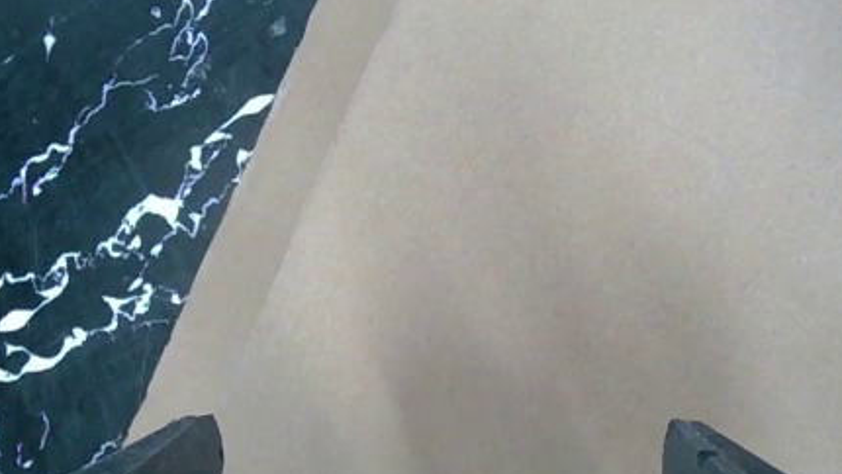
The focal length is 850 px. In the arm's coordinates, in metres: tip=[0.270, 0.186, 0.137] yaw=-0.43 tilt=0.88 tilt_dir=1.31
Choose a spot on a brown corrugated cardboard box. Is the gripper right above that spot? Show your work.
Brown corrugated cardboard box: at (797, 124)
Spot straight below the gripper: (493, 408)
Error right in the image ≈ 0.070 m
Error up in the image ≈ 0.063 m
Image right, in the arm's axes = (cos(yaw), sin(yaw)) = (cos(-0.43), sin(-0.43)) = (0.909, -0.417)
Image up, in the arm's axes = (-sin(yaw), cos(yaw)) = (0.417, 0.909)
Move = error right × image right + error up × image up = 0.070 × (0.909, -0.417) + 0.063 × (0.417, 0.909) = (0.090, 0.028) m
Target = tip + move = (0.270, 0.186) + (0.090, 0.028) = (0.360, 0.214) m
Distance to move = √(0.090² + 0.028²) = 0.094 m
Lined up (within 0.02 m)? 0.094 ≥ 0.02, so no
